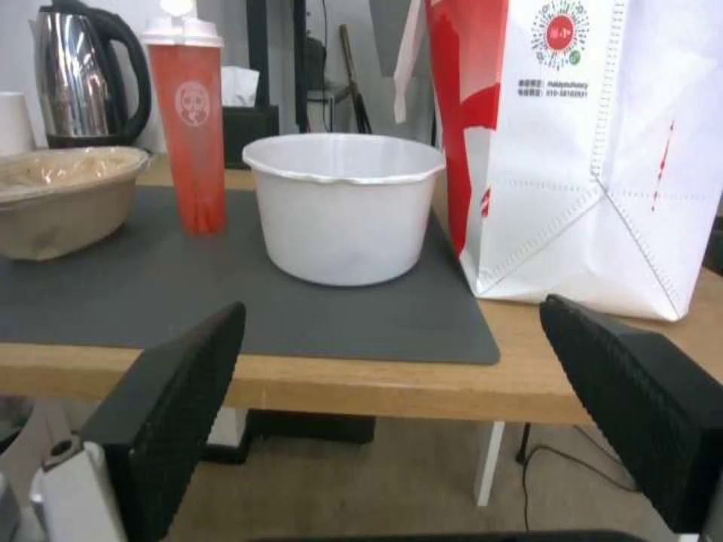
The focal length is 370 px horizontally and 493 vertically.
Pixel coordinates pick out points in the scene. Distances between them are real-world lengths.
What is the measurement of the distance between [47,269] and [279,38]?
1136 millimetres

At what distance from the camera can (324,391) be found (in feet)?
0.87

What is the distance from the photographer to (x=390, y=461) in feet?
4.28

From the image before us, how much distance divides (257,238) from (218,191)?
68mm

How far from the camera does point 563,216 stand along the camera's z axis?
34.8 centimetres

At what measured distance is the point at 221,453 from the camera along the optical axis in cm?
125.8

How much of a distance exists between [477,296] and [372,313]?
118mm

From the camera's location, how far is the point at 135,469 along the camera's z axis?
6.7 cm

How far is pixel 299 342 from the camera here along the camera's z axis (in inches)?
11.83

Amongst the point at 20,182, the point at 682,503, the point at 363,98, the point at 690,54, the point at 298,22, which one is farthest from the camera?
the point at 363,98

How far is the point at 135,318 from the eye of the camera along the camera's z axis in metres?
0.32

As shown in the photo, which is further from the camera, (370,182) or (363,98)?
(363,98)

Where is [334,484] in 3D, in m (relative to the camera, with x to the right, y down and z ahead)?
(-0.097, 0.534, 1.218)

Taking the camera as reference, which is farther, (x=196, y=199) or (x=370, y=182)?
(x=196, y=199)

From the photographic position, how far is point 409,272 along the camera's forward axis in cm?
41.3

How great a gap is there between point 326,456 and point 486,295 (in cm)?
106.8

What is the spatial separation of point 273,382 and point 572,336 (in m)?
0.21

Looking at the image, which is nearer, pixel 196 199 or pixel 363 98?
pixel 196 199

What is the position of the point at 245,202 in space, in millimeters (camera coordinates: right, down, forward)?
(-190, -84, 589)

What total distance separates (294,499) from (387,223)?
1025mm

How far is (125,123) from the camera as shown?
807mm

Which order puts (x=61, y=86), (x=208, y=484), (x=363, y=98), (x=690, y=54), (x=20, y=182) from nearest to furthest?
(x=690, y=54) → (x=20, y=182) → (x=61, y=86) → (x=208, y=484) → (x=363, y=98)

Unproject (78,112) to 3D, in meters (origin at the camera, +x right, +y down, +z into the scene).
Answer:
(-0.580, -0.244, 0.737)
